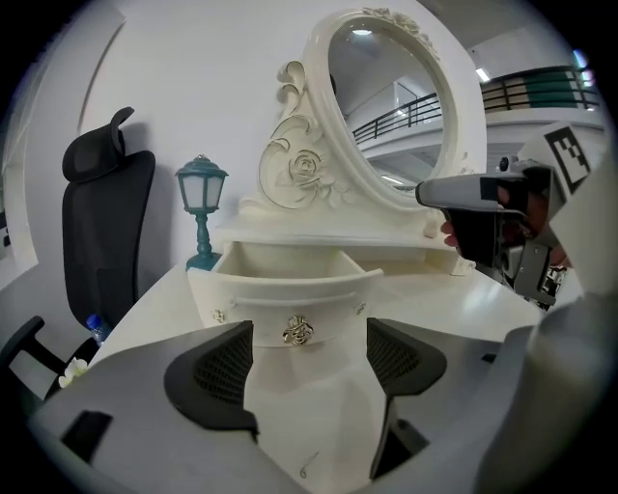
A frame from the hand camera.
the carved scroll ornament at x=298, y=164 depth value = 23.7cm
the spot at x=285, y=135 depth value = 22.8cm
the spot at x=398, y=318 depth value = 17.7cm
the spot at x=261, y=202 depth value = 25.9cm
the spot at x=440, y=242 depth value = 27.8cm
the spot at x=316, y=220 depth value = 29.8cm
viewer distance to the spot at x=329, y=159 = 26.0cm
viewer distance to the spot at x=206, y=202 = 17.8cm
